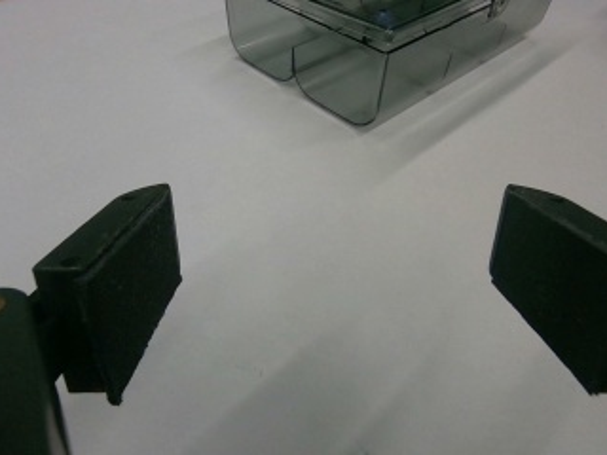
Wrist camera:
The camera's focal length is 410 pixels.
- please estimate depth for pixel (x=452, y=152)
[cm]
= 20.7
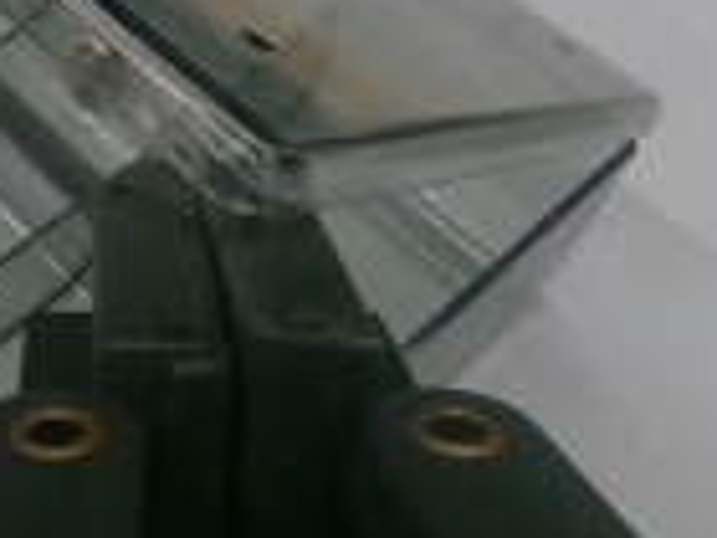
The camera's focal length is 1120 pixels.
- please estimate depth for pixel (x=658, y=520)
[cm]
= 21.0
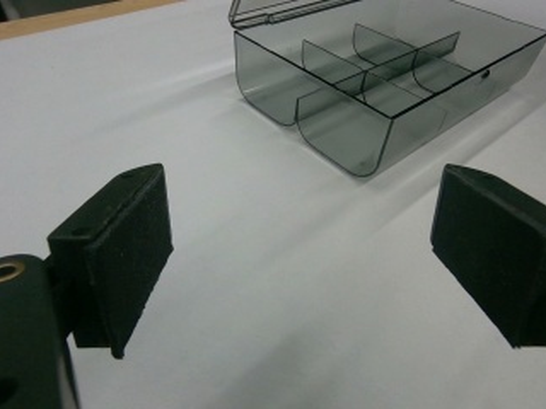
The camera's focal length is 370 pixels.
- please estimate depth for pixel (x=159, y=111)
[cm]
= 24.6
